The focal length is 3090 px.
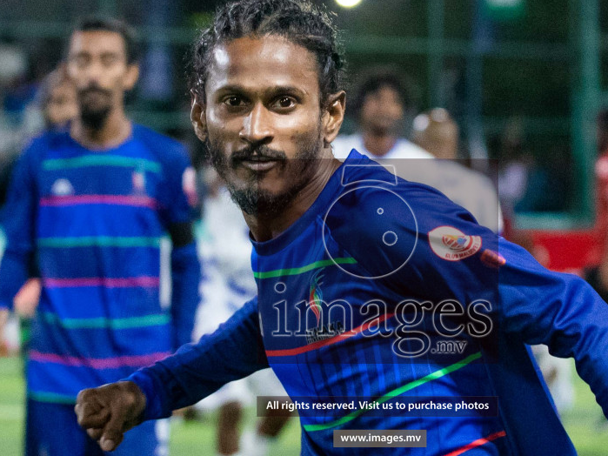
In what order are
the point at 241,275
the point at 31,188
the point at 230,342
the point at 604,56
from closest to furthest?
the point at 230,342 < the point at 31,188 < the point at 241,275 < the point at 604,56

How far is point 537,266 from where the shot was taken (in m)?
5.23

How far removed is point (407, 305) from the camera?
5406mm

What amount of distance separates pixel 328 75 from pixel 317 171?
0.67ft

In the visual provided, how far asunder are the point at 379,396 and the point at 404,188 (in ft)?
1.27

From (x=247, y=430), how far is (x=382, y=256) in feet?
45.7

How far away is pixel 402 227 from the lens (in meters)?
5.26

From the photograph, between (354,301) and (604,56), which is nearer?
(354,301)

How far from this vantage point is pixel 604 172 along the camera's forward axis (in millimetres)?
21410

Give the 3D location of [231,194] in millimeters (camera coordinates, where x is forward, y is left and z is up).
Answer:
(5695, 133, 62)

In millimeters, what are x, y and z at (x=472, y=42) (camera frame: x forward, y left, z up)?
(59981, -3277, 3606)

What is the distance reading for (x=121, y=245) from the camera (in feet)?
34.2

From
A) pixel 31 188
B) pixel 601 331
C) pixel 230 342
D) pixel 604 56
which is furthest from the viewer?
pixel 604 56

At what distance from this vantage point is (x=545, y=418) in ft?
18.0

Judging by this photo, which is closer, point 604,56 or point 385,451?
point 385,451

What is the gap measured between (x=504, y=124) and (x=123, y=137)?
50.0m

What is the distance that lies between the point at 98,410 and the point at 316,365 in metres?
0.76

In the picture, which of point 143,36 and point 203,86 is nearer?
point 203,86

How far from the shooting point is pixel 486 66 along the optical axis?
60.3 metres

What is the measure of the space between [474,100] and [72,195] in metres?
49.1

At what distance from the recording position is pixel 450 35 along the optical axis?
194ft

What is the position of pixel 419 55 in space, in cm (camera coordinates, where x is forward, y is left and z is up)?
(5850, -219, 327)

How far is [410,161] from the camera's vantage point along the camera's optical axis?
412 inches
